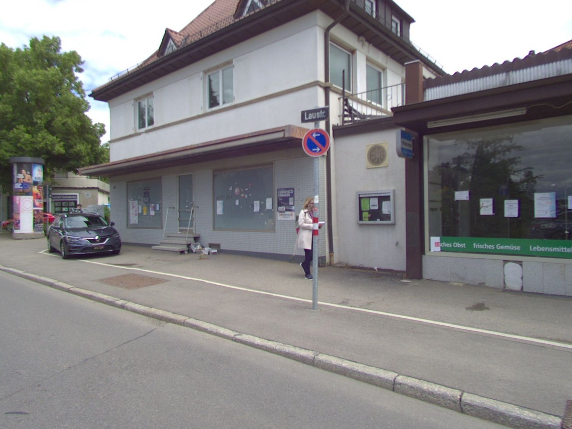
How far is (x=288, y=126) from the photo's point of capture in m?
10.5

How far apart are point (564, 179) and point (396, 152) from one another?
8868mm

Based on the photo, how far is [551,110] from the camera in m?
6.94

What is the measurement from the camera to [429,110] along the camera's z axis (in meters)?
6.99

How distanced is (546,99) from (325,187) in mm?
4995

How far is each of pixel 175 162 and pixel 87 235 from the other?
11.8ft

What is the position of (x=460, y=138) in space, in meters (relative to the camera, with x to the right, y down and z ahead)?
(3.62, -1.55, 8.43)

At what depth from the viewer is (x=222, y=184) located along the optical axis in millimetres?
12410

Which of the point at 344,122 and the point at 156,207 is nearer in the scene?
the point at 344,122

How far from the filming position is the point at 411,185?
927cm

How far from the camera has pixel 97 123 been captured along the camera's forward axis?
24.5 metres

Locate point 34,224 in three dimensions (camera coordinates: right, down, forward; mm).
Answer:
(-13164, 531, 19872)

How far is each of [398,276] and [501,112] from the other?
12.3 feet

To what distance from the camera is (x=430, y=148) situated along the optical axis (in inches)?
332

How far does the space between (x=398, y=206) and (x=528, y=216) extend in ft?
29.8

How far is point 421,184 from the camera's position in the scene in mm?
8364

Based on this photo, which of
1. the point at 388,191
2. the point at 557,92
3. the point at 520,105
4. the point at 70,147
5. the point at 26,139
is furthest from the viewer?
the point at 70,147

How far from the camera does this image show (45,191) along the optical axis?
21.7m

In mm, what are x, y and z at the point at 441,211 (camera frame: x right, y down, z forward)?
(3548, -63, 9241)

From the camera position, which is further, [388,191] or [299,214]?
[388,191]

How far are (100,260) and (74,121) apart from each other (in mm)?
13629

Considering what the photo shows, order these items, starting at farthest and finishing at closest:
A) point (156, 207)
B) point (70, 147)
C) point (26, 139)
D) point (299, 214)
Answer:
point (70, 147) → point (26, 139) → point (156, 207) → point (299, 214)
